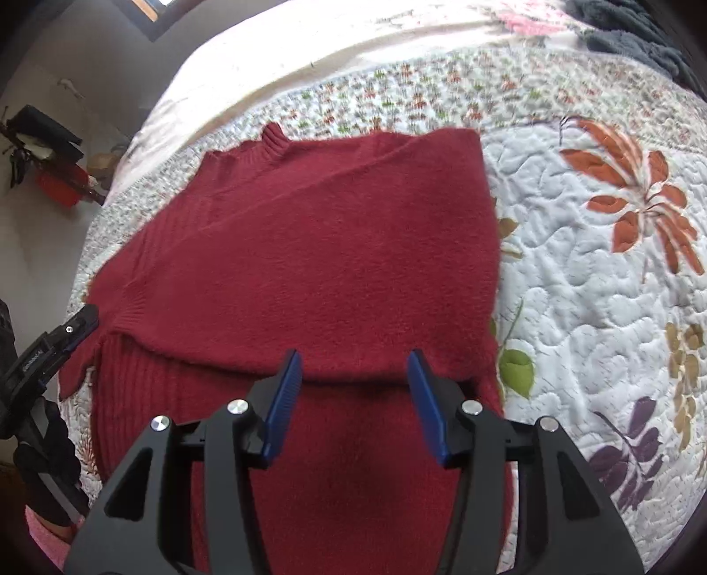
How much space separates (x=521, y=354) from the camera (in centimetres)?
13.1

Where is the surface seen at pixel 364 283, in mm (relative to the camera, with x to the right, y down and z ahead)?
(6, -4, 163)

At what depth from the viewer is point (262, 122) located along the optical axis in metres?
0.291

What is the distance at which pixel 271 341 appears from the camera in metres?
0.172

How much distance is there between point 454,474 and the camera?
0.111 m

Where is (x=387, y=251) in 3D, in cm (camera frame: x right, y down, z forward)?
(2.0, -2.4, 16.6)

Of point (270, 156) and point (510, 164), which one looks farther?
point (270, 156)

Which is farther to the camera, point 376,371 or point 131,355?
point 131,355

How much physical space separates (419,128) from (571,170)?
0.139 meters

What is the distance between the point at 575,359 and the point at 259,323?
20.3 cm

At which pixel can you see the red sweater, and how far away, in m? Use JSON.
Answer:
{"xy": [309, 247], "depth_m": 0.187}

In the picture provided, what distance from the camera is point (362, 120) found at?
0.771ft

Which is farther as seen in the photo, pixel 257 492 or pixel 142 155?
pixel 142 155

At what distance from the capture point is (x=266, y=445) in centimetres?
6.6

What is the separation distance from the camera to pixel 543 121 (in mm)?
153

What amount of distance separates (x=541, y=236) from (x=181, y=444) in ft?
0.690

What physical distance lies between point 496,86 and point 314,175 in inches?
8.07

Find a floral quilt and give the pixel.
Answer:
(596, 274)

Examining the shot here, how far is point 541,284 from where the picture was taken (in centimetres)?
13.8
